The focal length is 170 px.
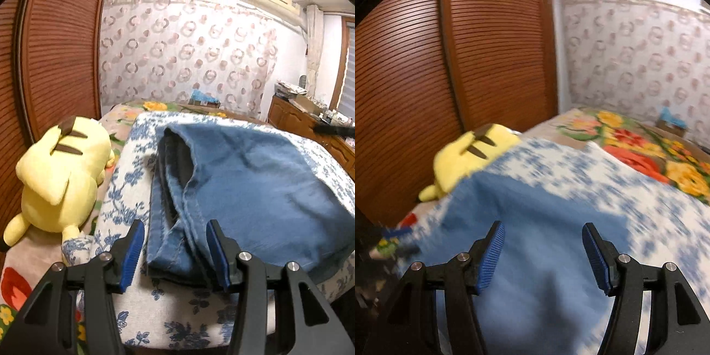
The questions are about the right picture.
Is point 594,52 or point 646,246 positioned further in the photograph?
point 594,52

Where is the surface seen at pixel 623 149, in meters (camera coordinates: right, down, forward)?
(0.514, -0.161, 0.839)

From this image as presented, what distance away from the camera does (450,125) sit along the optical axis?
2.388 feet

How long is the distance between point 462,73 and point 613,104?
1717 mm

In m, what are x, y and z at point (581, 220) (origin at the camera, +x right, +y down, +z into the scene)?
(0.060, 0.052, 0.196)

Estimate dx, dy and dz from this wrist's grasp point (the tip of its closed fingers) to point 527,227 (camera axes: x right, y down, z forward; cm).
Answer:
(-1.6, 2.5, 8.2)

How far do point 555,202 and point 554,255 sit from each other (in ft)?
0.23

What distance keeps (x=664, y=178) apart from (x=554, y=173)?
66.4 centimetres

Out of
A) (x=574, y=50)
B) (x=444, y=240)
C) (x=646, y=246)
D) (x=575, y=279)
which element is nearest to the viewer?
(x=575, y=279)

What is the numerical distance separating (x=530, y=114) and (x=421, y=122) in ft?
2.32

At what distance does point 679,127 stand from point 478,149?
1.76 metres

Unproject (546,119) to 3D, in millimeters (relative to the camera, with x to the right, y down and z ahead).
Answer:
(104, -450, 1240)

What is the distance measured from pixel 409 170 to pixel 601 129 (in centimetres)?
113.4

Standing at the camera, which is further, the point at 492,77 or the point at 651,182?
the point at 492,77

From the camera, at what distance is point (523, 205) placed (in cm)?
22.5

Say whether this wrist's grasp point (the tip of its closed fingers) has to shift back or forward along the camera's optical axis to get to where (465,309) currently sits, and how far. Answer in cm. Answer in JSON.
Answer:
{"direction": "back", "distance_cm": 8.3}

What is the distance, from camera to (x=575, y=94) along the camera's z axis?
1.94 meters

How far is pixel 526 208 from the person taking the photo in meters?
0.22

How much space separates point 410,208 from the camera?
68.0cm

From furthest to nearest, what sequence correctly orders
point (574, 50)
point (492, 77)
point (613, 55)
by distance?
point (574, 50) → point (613, 55) → point (492, 77)

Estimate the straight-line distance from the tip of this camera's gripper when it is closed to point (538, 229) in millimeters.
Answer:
82

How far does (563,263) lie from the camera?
0.569 ft

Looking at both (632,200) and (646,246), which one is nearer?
(646,246)

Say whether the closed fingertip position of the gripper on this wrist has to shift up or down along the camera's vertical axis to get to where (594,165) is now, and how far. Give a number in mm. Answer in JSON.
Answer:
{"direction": "up", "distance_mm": 66}

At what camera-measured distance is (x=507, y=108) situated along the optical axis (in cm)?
91.5

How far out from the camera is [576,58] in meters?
1.61

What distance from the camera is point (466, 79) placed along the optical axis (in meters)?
0.64
